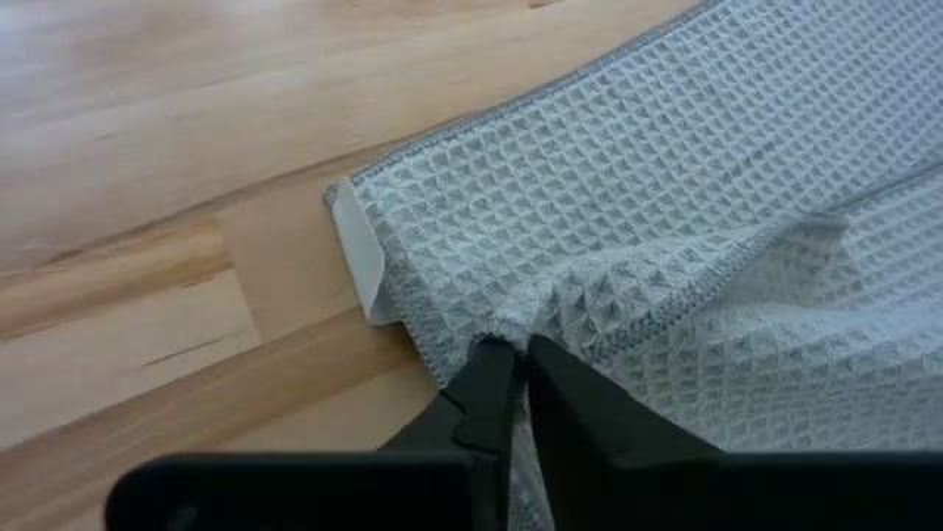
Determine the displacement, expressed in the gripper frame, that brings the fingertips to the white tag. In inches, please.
left by 1.8 / up by 0.3 / forward by 1.6

